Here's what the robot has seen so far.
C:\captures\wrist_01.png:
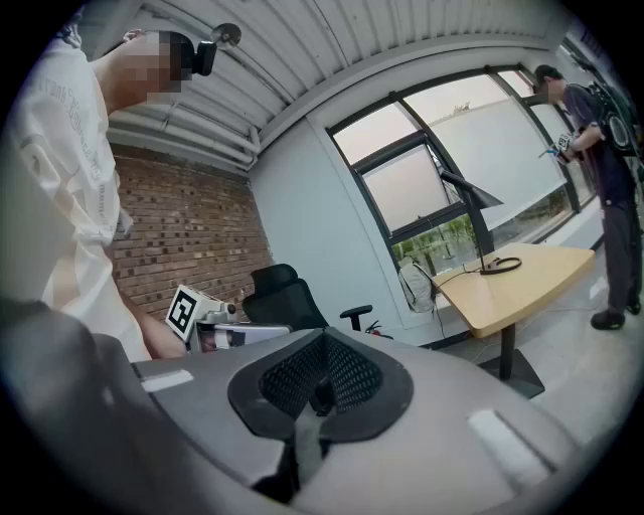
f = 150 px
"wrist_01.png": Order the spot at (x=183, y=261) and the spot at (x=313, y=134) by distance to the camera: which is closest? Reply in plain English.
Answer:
The spot at (x=183, y=261) and the spot at (x=313, y=134) differ in depth, and the closer of them is the spot at (x=183, y=261).
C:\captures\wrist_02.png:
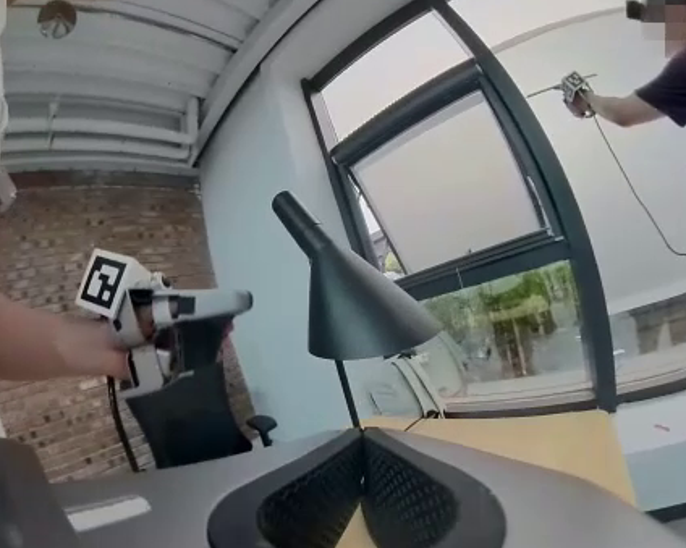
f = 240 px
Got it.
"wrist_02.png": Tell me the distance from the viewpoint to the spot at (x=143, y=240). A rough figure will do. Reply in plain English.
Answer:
Measured from the camera, the spot at (x=143, y=240) is 1.5 metres away.
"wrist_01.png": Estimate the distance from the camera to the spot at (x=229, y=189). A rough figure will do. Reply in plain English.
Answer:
The distance from the camera to the spot at (x=229, y=189) comes out to 1.5 metres.
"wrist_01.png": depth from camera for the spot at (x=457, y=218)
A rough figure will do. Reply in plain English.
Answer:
Measured from the camera, the spot at (x=457, y=218) is 1.2 metres away.
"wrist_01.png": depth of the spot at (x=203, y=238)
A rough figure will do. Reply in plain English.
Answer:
The distance from the camera to the spot at (x=203, y=238) comes out to 1.1 metres.
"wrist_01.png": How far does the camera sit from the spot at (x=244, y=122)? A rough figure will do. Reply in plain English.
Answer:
Along the camera's viewing axis, the spot at (x=244, y=122) is 1.3 metres out.
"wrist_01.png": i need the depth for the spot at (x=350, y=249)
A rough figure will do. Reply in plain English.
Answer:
The spot at (x=350, y=249) sits 1.3 metres from the camera.
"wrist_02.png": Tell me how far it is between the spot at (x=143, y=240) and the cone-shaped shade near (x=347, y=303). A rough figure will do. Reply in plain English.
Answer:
The distance of the spot at (x=143, y=240) from the cone-shaped shade near (x=347, y=303) is about 1.9 metres.
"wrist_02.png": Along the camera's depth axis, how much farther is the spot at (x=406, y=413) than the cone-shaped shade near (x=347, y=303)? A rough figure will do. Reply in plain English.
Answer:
Depth-wise, the spot at (x=406, y=413) exceeds the cone-shaped shade near (x=347, y=303) by 0.6 metres.
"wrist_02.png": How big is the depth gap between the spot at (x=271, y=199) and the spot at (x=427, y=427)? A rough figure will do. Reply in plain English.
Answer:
The depth of the spot at (x=271, y=199) minus the depth of the spot at (x=427, y=427) comes out to 0.8 metres.
